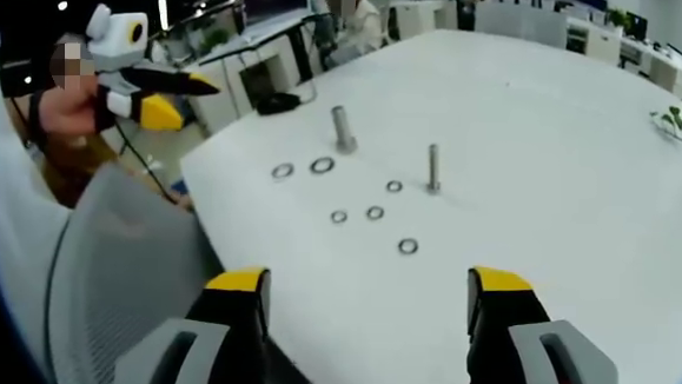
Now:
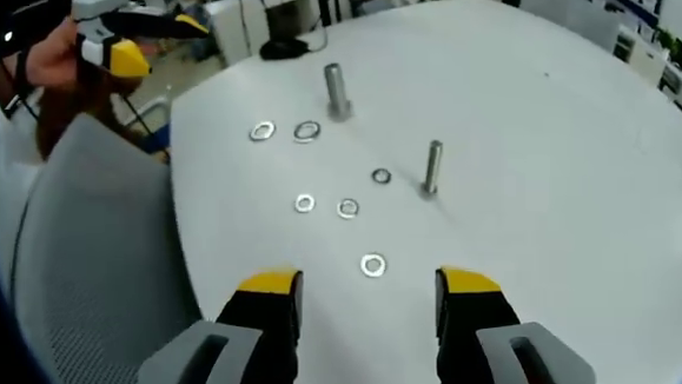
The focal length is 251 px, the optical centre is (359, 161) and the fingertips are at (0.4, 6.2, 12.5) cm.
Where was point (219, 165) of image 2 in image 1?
[249, 203]
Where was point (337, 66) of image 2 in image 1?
[341, 108]
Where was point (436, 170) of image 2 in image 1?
[437, 170]
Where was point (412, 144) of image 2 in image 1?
[413, 155]
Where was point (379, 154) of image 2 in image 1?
[388, 170]
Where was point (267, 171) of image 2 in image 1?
[297, 200]
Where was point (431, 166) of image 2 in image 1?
[433, 168]
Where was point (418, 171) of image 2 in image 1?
[422, 175]
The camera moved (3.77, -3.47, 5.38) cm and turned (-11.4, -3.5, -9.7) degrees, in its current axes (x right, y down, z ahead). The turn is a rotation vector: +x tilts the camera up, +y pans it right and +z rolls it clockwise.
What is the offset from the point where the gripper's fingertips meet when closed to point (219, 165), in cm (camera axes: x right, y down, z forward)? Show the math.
Same point in image 1: (249, 203)
Lens distortion: too large to triangulate
Depth by eye: about 27.1 cm
Right of the camera: about -17.0 cm
Down from the camera: about 0.5 cm
From the fingertips = (right, down, depth) - fingertips = (-17.0, 0.5, 27.1) - (0.4, 6.2, 12.5) = (-17.4, -5.7, 14.6) cm
Between the fingers? no
